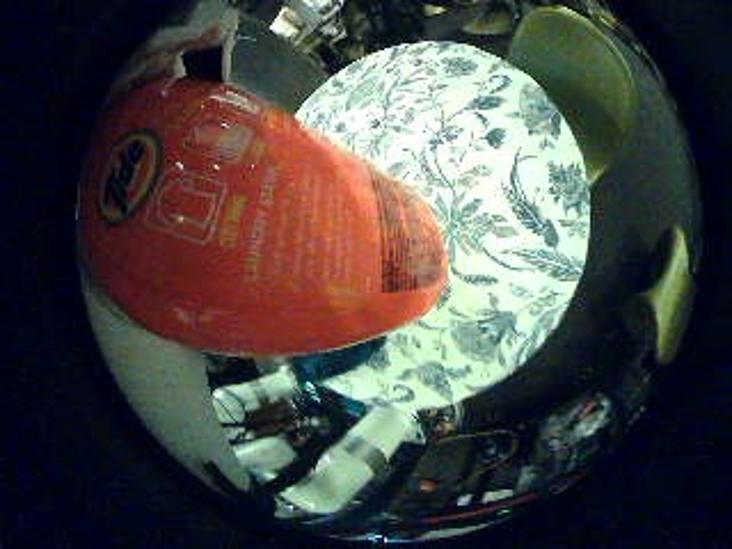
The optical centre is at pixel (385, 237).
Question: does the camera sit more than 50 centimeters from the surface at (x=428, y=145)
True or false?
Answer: False

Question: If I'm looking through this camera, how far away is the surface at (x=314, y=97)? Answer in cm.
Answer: 49.8 centimeters

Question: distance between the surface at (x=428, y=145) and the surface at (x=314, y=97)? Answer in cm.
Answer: 54.3 centimeters

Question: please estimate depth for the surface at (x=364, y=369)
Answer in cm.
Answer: 25.9 centimeters

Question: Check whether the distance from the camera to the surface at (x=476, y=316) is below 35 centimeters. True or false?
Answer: True

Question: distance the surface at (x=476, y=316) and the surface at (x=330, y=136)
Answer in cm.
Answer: 48.6 centimeters

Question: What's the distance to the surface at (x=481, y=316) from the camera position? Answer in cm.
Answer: 19.4 centimeters

